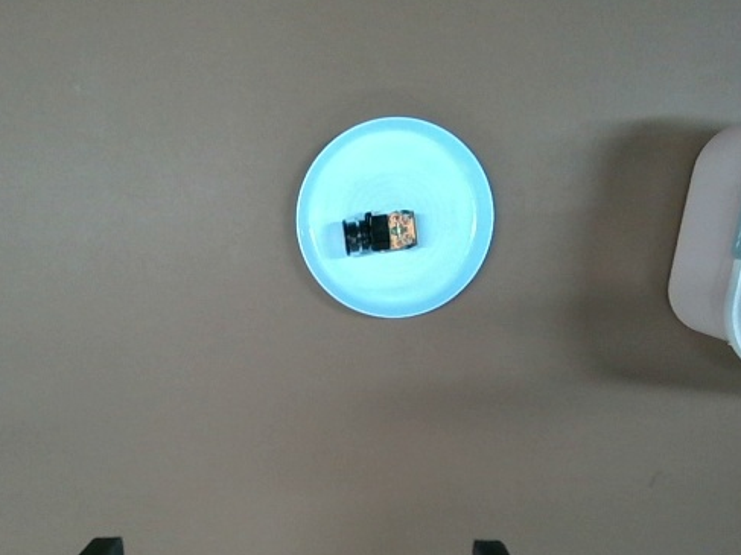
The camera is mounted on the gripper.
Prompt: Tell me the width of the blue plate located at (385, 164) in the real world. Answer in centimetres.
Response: Around 18.7cm.

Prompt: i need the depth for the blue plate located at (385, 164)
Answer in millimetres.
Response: Around 560mm.

